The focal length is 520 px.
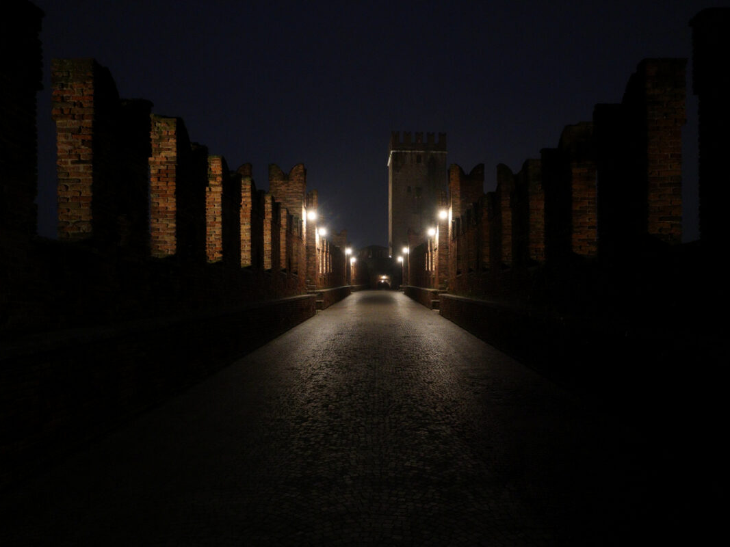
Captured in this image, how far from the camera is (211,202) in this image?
1175 cm

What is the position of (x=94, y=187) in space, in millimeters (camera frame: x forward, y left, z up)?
(6272, 3234, 1033)

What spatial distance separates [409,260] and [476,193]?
23550 mm

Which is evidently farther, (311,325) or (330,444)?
(311,325)

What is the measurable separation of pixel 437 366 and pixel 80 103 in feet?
20.3

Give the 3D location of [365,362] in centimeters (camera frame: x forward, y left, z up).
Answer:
(892, 0, -152)

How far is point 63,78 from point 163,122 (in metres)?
2.62

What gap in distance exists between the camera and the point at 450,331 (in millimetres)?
14450

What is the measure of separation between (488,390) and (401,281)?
6771 centimetres

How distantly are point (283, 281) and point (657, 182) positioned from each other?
15.1 meters

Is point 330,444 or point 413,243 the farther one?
point 413,243

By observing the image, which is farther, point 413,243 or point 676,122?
point 413,243

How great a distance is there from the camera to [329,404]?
589 centimetres

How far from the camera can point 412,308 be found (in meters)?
26.3

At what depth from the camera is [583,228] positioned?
376 inches

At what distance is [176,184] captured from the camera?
8956 millimetres

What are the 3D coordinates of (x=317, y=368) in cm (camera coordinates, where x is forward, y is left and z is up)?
(834, 76, -151)

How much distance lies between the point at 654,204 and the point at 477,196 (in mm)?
21885

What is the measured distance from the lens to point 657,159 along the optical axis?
6.88 metres

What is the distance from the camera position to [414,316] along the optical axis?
20177 millimetres

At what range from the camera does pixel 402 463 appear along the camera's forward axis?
13.1 ft

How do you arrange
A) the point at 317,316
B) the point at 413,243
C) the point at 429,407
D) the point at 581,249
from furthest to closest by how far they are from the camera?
the point at 413,243
the point at 317,316
the point at 581,249
the point at 429,407

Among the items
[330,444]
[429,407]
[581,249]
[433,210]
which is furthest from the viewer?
[433,210]
